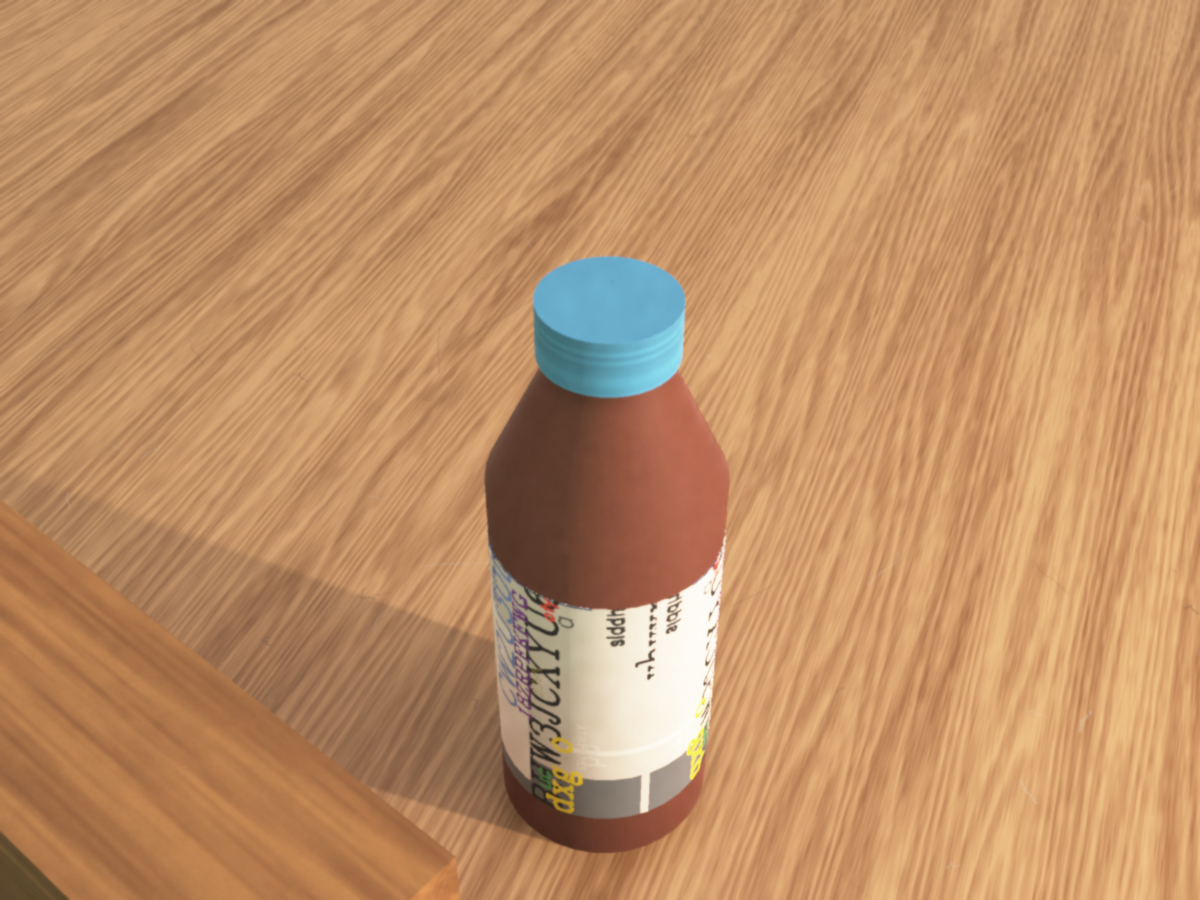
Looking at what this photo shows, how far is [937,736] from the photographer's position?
15.22 inches

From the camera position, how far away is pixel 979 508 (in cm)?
45.5

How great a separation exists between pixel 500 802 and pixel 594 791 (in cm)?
3.9

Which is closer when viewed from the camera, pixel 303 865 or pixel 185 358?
pixel 303 865

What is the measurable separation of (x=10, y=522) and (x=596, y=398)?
0.16 meters

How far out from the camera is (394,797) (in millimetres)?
371

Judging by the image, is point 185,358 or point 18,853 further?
point 185,358

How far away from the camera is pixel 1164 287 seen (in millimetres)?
550

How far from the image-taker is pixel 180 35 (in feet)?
2.34

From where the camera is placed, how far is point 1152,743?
385 millimetres

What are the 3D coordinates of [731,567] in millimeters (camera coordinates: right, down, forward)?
(40, 36, 435)

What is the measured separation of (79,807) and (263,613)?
0.14 metres

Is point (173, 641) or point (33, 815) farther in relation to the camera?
point (173, 641)

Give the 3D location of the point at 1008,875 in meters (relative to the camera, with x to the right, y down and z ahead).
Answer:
(0.102, 0.106, 0.354)

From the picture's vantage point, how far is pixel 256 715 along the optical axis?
29.8cm

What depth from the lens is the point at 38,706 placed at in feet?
0.98
